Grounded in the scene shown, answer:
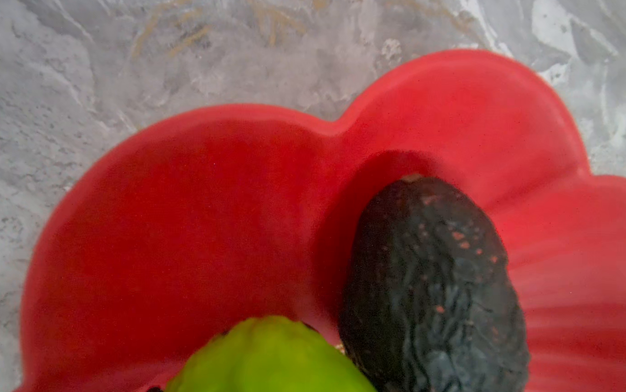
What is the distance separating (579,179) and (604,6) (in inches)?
4.87

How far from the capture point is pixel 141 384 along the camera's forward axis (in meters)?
0.089

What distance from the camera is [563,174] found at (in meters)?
0.111

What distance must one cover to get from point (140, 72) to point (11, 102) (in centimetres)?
4.2

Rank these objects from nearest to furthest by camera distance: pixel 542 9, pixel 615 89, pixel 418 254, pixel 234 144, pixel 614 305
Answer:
1. pixel 234 144
2. pixel 418 254
3. pixel 614 305
4. pixel 542 9
5. pixel 615 89

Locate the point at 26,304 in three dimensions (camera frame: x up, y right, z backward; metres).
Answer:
(-0.021, -0.059, -0.054)

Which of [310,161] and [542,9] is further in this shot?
[542,9]

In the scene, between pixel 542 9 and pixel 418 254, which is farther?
pixel 542 9

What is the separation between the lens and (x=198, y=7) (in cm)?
11.3

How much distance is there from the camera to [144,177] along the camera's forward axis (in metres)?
0.065

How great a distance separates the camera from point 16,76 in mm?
92

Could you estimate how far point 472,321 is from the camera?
0.297ft

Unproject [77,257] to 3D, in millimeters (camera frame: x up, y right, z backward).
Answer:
(-12, -52, -60)

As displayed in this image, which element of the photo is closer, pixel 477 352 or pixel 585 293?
pixel 477 352

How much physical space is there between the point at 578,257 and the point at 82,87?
0.638 feet

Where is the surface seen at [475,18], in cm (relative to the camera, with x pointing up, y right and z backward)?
(7.3, 7.1, -15.6)

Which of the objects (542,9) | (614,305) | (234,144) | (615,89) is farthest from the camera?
(615,89)

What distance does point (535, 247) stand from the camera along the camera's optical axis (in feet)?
0.442

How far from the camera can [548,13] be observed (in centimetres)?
17.1

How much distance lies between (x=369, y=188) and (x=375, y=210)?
0.011 m

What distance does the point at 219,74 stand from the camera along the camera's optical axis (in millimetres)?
116

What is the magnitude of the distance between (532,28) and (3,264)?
0.241 meters
